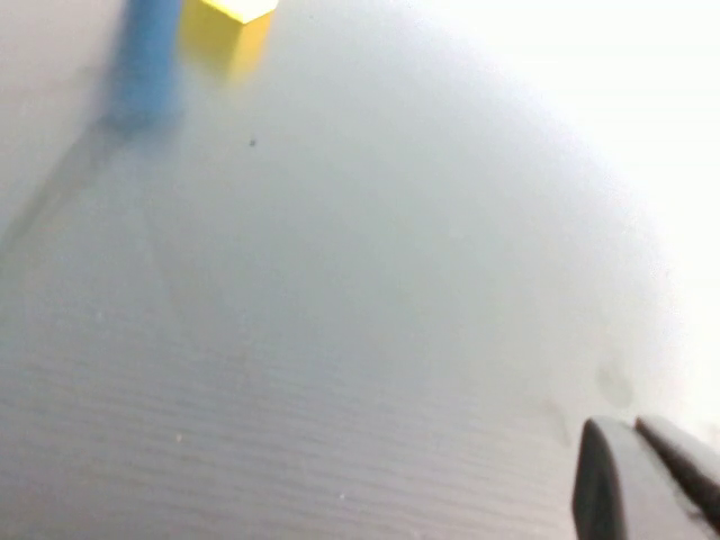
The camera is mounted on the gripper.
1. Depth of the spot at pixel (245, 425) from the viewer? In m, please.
0.184 m
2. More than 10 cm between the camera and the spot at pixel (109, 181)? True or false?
true
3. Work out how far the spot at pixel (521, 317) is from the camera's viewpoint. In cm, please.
25.6 cm
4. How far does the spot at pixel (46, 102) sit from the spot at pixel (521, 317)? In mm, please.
189 mm
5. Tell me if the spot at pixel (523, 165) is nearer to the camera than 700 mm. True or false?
true
